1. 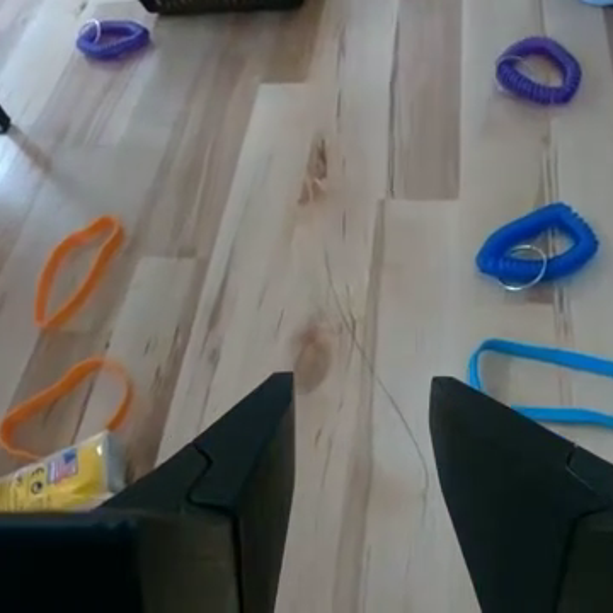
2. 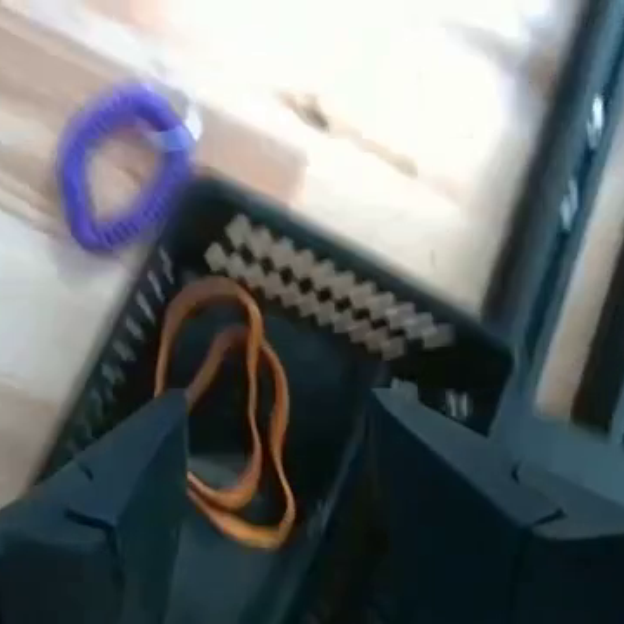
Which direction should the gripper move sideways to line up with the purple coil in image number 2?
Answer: Left.
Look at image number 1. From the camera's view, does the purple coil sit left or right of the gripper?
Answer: Right.
